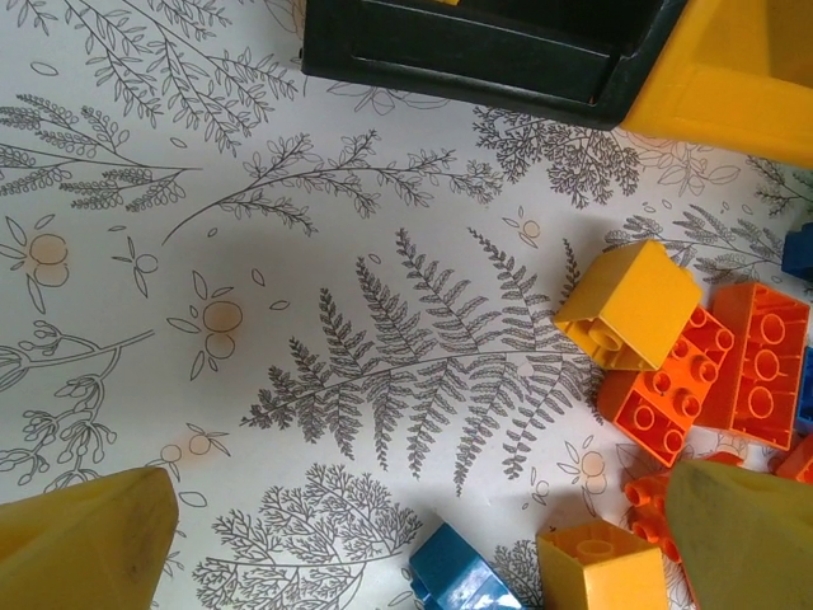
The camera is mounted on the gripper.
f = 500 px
Operator: Supposing the image were spun a quarter turn twice, would the yellow lego at (633, 301) lie to the right or left of the blue lego at (452, 578)?
Robot: Left.
Operator: After a 90-degree clockwise rotation of the image, is the yellow lego at (633, 301) positioned below or above the blue lego at (452, 578)?
Robot: Below.
